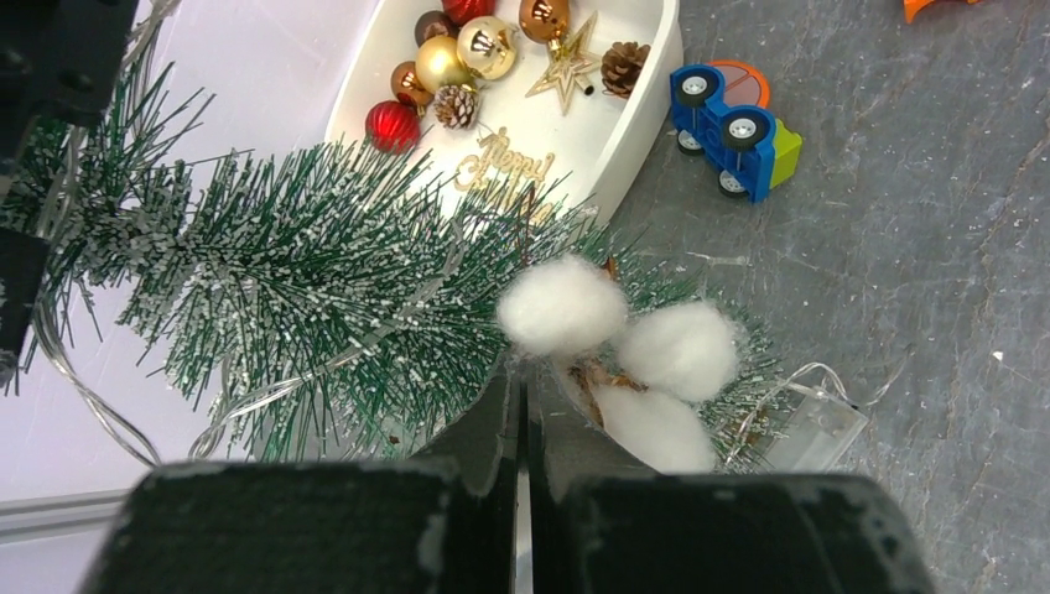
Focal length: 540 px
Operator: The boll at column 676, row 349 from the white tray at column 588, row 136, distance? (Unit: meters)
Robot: The white tray at column 588, row 136 lies at a distance from the boll at column 676, row 349 of about 0.342 m.
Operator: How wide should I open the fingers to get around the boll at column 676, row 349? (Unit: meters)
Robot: To grasp the boll at column 676, row 349, the gripper must open about 0.033 m.
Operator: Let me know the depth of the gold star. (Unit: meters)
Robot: Relative to the camera, the gold star sits at a depth of 0.476 m.
